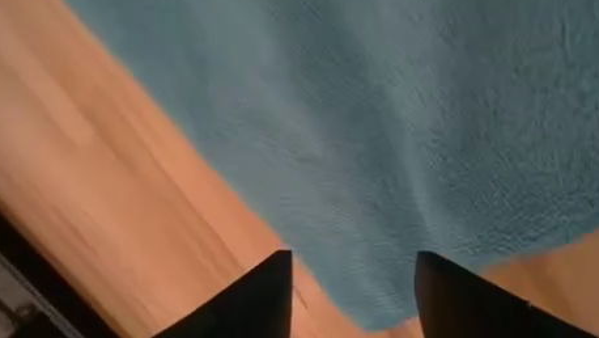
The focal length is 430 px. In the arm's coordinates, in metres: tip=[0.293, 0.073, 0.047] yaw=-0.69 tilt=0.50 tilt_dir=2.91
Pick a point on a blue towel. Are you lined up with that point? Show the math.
Blue towel: at (447, 106)
Spot straight below the gripper: (425, 173)
Error right in the picture ≈ 0.005 m
Error up in the picture ≈ 0.026 m
Picture right, in the arm's axes = (cos(yaw), sin(yaw)) = (cos(-0.69), sin(-0.69)) = (0.771, -0.637)
Picture up, in the arm's axes = (-sin(yaw), cos(yaw)) = (0.637, 0.771)
Move = error right * picture right + error up * picture up = 0.005 * (0.771, -0.637) + 0.026 * (0.637, 0.771) = (0.020, 0.017) m
Target = tip + move = (0.293, 0.073) + (0.020, 0.017) = (0.313, 0.090) m
Length of the move = sqrt(0.020^2 + 0.017^2) = 0.026 m
Lined up (within 0.02 m)? 0.026 >= 0.02, so no
